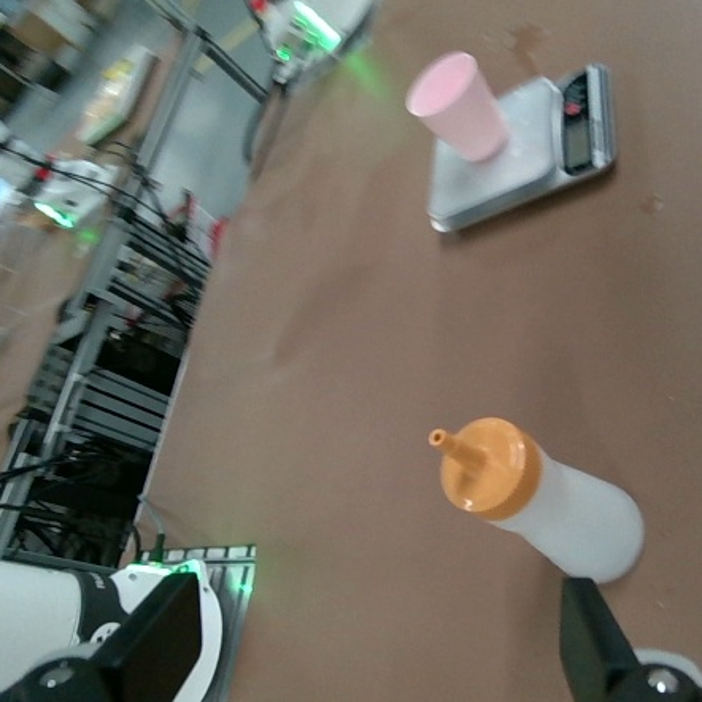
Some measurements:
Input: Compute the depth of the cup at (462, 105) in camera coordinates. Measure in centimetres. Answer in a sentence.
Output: From the viewpoint of this photo, the cup at (462, 105) is 57.5 centimetres away.
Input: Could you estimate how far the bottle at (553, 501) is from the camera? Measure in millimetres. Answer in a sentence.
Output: In camera coordinates, the bottle at (553, 501) has a depth of 329 millimetres.
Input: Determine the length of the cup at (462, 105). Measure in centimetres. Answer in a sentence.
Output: The object referred to as the cup at (462, 105) is roughly 11.0 centimetres long.
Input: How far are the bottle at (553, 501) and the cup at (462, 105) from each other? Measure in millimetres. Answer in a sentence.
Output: Going straight from the bottle at (553, 501) to the cup at (462, 105) covers 402 millimetres.
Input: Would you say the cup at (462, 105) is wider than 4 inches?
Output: nope
